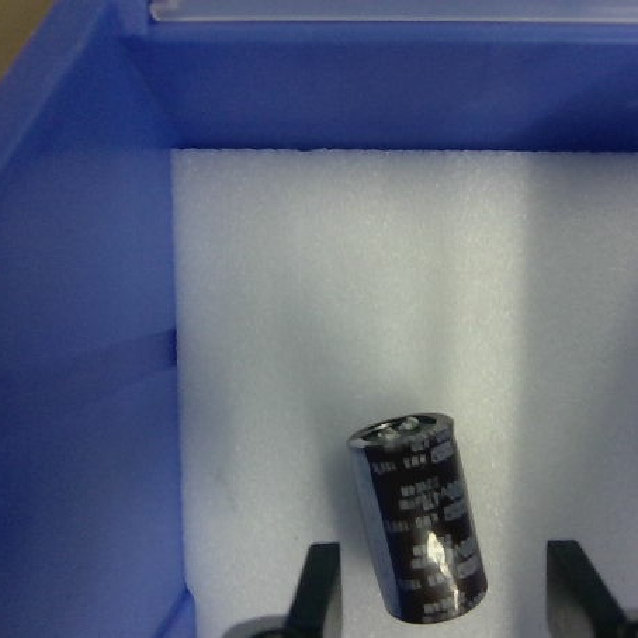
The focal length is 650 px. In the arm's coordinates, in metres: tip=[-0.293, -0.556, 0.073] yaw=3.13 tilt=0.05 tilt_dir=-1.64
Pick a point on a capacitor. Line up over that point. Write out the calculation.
Capacitor: pixel (408, 470)
Going straight down, the gripper lands at: (439, 554)
Gap right in the image ≈ -0.008 m
Gap up in the image ≈ 0.023 m
Image right, in the arm's axes = (cos(yaw), sin(yaw)) = (cos(3.13), sin(3.13)) = (-1.000, 0.012)
Image up, in the arm's axes = (-sin(yaw), cos(yaw)) = (-0.012, -1.000)
Move = gap right × image right + gap up × image up = -0.008 × (-1.000, 0.012) + 0.023 × (-0.012, -1.000) = (0.008, -0.023) m
New position = tip + move = (-0.293, -0.556) + (0.008, -0.023) = (-0.285, -0.579) m
Distance to move = √(0.008² + (-0.023)²) = 0.024 m
Lined up to begin with (within 0.02 m)? 0.024 ≥ 0.02, so no
